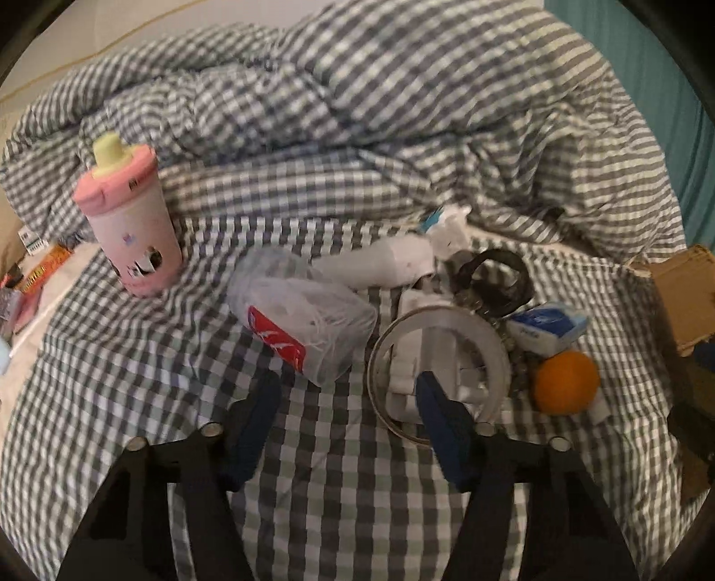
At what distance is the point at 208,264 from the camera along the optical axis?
25.6cm

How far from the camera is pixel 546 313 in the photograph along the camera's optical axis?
0.182m

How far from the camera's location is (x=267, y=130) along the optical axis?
21.4cm

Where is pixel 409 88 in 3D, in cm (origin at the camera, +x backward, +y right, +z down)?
(-18.3, 5.5, -19.3)

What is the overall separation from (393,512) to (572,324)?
0.182m

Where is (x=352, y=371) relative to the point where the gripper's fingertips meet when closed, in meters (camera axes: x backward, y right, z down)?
(-0.053, 0.003, 0.009)

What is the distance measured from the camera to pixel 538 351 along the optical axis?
16.6 centimetres

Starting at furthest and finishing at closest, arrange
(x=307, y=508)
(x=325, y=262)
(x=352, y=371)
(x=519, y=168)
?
(x=519, y=168) → (x=325, y=262) → (x=352, y=371) → (x=307, y=508)

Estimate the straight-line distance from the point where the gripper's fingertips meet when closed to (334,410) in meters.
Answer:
0.045

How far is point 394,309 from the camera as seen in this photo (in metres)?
0.217

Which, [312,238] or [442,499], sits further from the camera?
[312,238]

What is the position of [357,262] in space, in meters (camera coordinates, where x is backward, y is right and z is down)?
(-0.212, 0.008, -0.034)

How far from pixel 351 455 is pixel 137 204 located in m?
0.243

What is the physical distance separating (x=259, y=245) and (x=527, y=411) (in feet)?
0.932

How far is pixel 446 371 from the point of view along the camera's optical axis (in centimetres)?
16.4

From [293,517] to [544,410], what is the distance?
0.179 meters

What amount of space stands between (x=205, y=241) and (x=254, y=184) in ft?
0.274

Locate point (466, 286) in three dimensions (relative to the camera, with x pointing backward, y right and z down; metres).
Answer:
(-0.210, 0.097, -0.016)

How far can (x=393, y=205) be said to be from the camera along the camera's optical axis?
0.283 metres

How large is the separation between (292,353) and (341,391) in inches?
1.73

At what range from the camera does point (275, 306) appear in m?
0.161

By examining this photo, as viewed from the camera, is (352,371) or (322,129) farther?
(322,129)

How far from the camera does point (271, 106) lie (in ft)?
0.629

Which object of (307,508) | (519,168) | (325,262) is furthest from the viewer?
(519,168)

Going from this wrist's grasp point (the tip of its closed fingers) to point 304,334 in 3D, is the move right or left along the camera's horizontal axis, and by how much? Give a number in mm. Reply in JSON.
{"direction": "left", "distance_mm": 24}

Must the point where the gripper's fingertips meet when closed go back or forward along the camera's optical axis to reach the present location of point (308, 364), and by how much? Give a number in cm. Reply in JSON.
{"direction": "forward", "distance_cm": 2.0}

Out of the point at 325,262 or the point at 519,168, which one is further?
the point at 519,168
